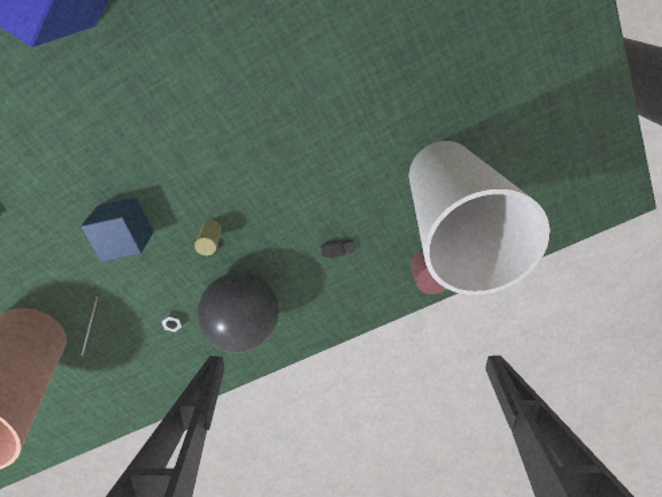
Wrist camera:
please estimate depth for the plug at <337, 249>
Measure in inches. Leave out the unit. 15.3
Okay, the cup at <480, 227> versus the point at <43, 323>: which one's closer to the camera? cup at <480, 227>
Distance of the cylinder at <423, 276> relative to the cap at <208, 238>? Measure in inches. Leave out the unit. 6.9
Length of the straight line joining the cube at <117, 230> and the ball at <238, 312>? Measure in inches. Leave out the unit. 4.2
what is distance of the point at <190, 77> to the camera
Measure in inches. Leave out the unit. 12.5
In this picture, how far from the camera is the ball at <238, 312>? Measure in inches. Leave out the unit. 14.0
Which is nearer in depth, the point at <368, 300> or the cap at <208, 238>? cap at <208, 238>
